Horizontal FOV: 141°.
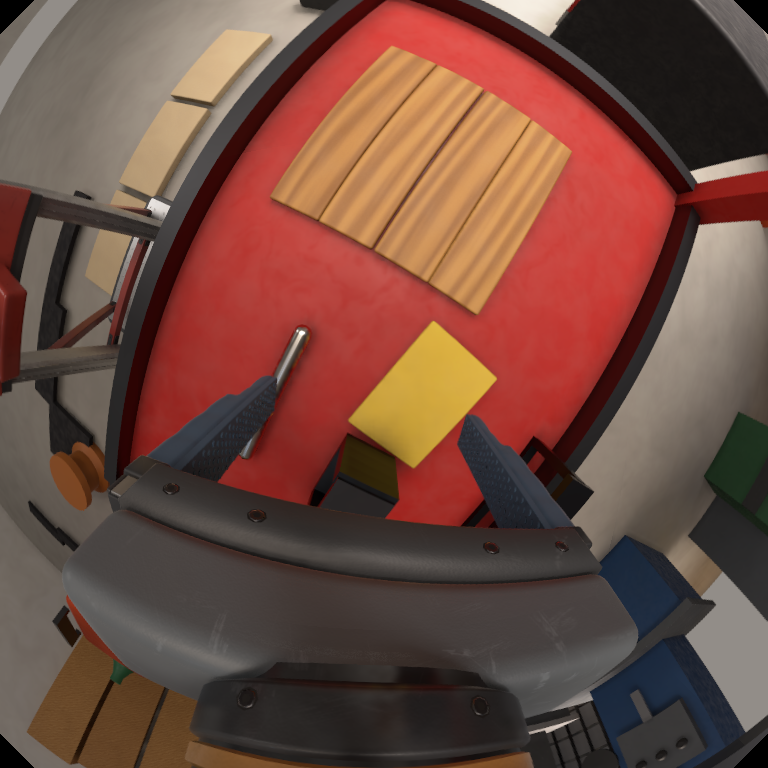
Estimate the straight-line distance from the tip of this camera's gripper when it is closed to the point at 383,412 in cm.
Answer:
17.2

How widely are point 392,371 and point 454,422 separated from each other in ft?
0.336

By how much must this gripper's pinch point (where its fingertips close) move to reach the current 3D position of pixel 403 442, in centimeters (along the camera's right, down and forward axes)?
(3.4, 5.5, 18.2)

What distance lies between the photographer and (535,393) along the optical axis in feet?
1.252

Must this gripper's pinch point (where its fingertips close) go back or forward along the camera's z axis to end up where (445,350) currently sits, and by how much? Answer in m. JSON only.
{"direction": "forward", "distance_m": 0.151}

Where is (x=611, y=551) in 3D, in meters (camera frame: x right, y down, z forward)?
(1.559, 1.148, 1.528)

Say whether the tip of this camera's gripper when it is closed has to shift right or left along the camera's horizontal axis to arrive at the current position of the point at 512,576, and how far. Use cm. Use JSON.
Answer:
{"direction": "right", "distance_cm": 4.0}

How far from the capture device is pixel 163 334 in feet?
1.148

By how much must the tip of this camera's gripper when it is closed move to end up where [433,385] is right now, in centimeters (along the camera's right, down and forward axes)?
(6.8, -1.7, 16.3)

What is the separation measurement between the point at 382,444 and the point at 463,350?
0.502 feet

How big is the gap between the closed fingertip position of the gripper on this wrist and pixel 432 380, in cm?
17.6

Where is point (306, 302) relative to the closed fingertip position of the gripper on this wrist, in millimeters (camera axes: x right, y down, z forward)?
(-80, -113, 139)

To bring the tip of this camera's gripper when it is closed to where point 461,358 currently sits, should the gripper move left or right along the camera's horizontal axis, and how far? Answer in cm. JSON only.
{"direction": "right", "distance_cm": 10.1}

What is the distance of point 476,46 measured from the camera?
0.241 meters

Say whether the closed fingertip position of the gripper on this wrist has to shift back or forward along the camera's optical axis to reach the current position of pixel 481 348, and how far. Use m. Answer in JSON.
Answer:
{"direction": "forward", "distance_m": 0.157}

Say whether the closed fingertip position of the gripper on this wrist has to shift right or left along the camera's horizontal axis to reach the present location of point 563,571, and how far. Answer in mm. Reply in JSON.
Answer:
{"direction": "right", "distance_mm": 56}

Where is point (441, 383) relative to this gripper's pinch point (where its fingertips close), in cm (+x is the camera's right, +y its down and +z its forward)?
(7.8, -2.0, 16.2)

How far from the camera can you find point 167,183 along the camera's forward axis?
917 mm

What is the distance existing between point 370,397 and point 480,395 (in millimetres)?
135

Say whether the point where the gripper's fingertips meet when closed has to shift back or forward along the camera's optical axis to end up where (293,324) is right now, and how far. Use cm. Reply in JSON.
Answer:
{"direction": "forward", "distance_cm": 14.6}
